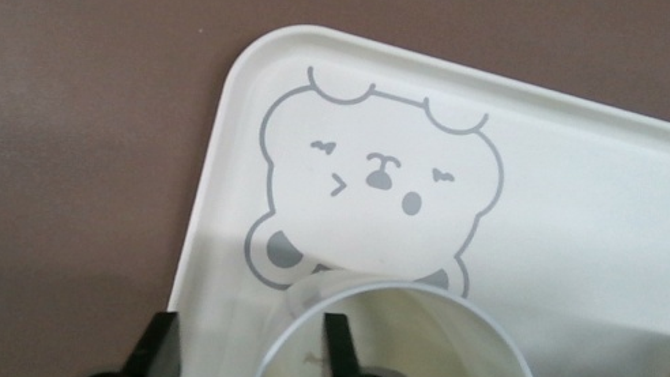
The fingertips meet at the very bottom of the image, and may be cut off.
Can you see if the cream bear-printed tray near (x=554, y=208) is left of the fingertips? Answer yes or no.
no

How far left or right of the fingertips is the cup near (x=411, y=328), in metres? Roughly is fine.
Maybe 0.06 m right.

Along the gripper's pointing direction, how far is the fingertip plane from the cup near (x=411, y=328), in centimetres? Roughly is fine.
4 cm.

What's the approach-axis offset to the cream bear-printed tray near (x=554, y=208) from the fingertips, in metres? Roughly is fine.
Approx. 0.06 m.

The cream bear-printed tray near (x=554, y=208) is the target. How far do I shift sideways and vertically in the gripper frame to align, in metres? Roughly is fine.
Go 0.13 m right and 0.04 m up.

